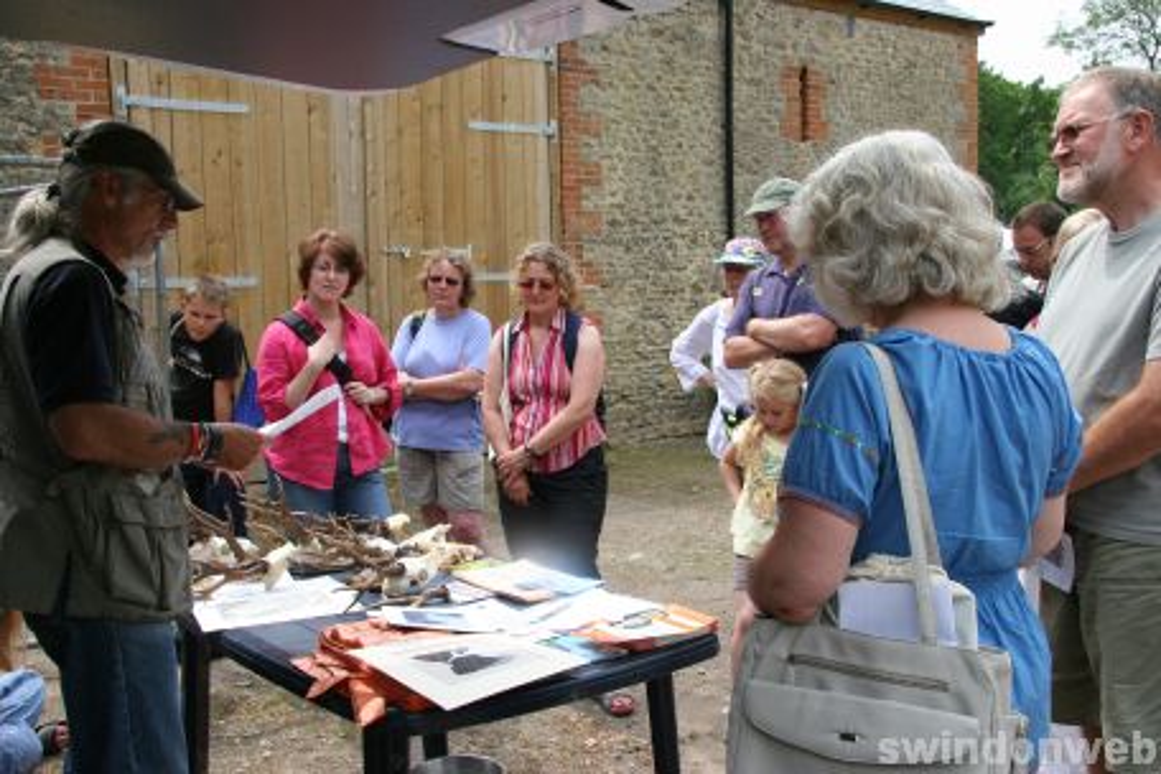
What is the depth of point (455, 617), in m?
2.439
